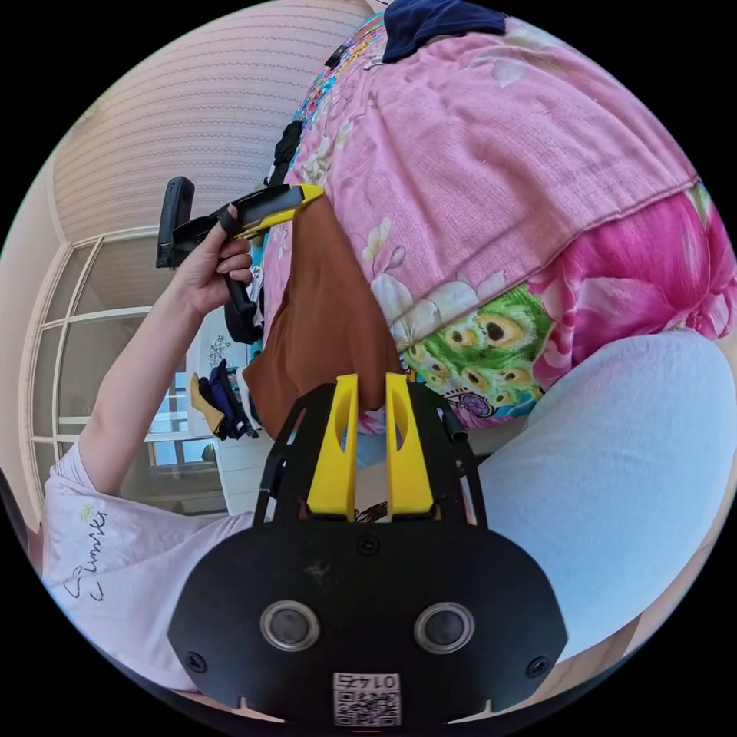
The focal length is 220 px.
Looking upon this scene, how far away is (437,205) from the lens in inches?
4.24

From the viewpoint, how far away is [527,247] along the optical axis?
76mm

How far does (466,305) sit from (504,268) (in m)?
0.034

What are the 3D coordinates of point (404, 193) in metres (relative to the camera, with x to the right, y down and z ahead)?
(0.029, -0.137, 0.127)

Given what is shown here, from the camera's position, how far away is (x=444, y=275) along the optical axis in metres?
0.123

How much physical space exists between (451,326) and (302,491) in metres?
0.130

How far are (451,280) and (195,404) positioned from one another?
1227 mm

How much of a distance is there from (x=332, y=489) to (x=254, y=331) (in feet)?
3.187

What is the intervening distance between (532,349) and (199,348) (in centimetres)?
173.0

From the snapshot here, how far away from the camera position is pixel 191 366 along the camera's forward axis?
1212 mm

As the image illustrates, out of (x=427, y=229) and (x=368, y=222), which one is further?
(x=368, y=222)

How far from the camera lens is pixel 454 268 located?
11.6 centimetres

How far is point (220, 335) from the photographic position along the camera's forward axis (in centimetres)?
133.9

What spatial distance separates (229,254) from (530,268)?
0.899ft

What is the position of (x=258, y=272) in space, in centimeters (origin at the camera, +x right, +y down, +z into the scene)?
(-51.2, -49.2, 88.5)

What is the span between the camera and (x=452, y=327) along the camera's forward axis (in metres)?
0.138

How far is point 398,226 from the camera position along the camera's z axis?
0.465 feet

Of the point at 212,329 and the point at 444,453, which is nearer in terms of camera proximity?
the point at 444,453

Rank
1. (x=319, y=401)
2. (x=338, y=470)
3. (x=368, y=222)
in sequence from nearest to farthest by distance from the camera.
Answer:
(x=338, y=470)
(x=319, y=401)
(x=368, y=222)

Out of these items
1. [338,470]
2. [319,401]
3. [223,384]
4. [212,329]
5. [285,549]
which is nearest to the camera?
[285,549]

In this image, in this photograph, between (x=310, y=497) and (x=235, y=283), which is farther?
(x=235, y=283)

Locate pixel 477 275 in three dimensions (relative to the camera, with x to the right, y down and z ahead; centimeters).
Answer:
(6.4, -5.8, 10.7)

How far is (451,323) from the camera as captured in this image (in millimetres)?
137
